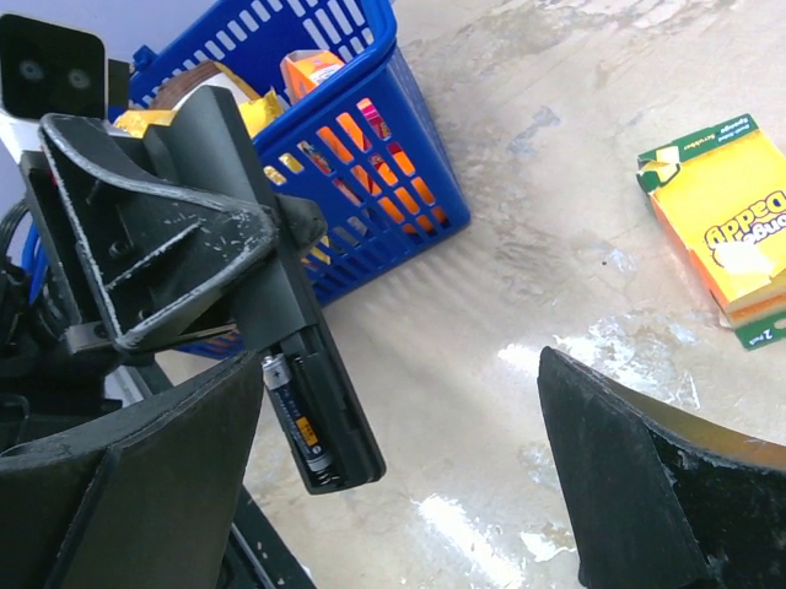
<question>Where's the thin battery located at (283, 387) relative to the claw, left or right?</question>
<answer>Left.</answer>
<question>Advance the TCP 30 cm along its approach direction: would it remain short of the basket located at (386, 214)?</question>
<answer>No.</answer>
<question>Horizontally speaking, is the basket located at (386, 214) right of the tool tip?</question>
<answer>No.</answer>
